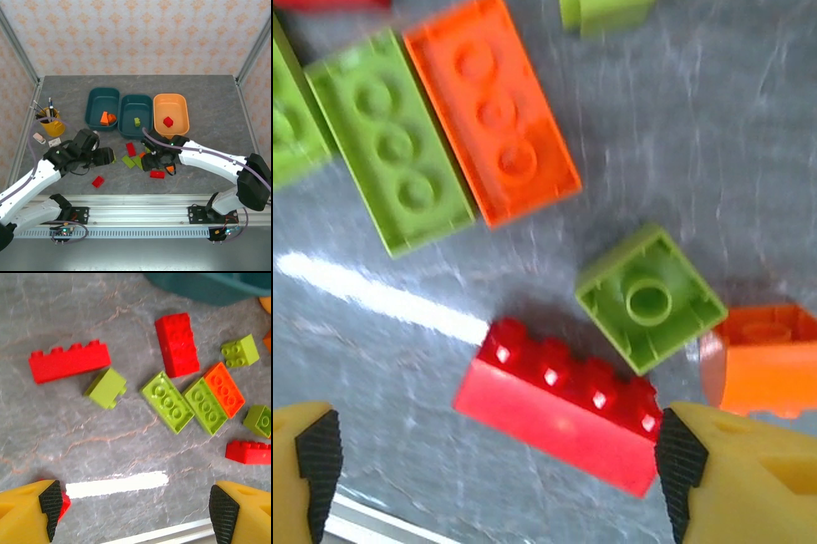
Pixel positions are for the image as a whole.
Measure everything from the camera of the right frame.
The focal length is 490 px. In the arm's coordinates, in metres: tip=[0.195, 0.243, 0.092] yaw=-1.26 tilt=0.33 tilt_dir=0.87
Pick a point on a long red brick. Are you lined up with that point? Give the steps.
Long red brick: pixel (565, 406)
Spot straight below the gripper: (537, 303)
Offset right in the image ≈ 0.011 m
Offset up in the image ≈ -0.021 m
Image right, in the arm's axes = (cos(yaw), sin(yaw)) = (cos(-1.26), sin(-1.26)) = (0.306, -0.952)
Image up, in the arm's axes = (-sin(yaw), cos(yaw)) = (0.952, 0.306)
Move = offset right × image right + offset up × image up = 0.011 × (0.306, -0.952) + (-0.021) × (0.952, 0.306) = (-0.017, -0.017) m
Goal = tip + move = (0.195, 0.243) + (-0.017, -0.017) = (0.178, 0.226) m
Length of the move = √((-0.017)² + (-0.017)²) = 0.024 m
Lined up (within 0.02 m)? 0.024 ≥ 0.02, so no
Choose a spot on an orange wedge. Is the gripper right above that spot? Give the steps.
Orange wedge: pixel (777, 358)
Spot straight below the gripper: (537, 303)
Offset right in the image ≈ 0.068 m
Offset up in the image ≈ -0.004 m
Image right, in the arm's axes = (cos(yaw), sin(yaw)) = (cos(-1.26), sin(-1.26)) = (0.306, -0.952)
Image up, in the arm's axes = (-sin(yaw), cos(yaw)) = (0.952, 0.306)
Move = offset right × image right + offset up × image up = 0.068 × (0.306, -0.952) + (-0.004) × (0.952, 0.306) = (0.017, -0.066) m
Goal = tip + move = (0.195, 0.243) + (0.017, -0.066) = (0.212, 0.177) m
Length of the move = √(0.017² + (-0.066)²) = 0.068 m
Lined up (within 0.02 m)? 0.068 ≥ 0.02, so no
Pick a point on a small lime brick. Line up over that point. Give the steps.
Small lime brick: pixel (649, 299)
Spot straight below the gripper: (537, 303)
Offset right in the image ≈ 0.035 m
Offset up in the image ≈ 0.008 m
Image right, in the arm's axes = (cos(yaw), sin(yaw)) = (cos(-1.26), sin(-1.26)) = (0.306, -0.952)
Image up, in the arm's axes = (-sin(yaw), cos(yaw)) = (0.952, 0.306)
Move = offset right × image right + offset up × image up = 0.035 × (0.306, -0.952) + 0.008 × (0.952, 0.306) = (0.018, -0.031) m
Goal = tip + move = (0.195, 0.243) + (0.018, -0.031) = (0.213, 0.212) m
Length of the move = √(0.018² + (-0.031)²) = 0.036 m
Lined up before the move (within 0.02 m)? 0.036 ≥ 0.02, so no
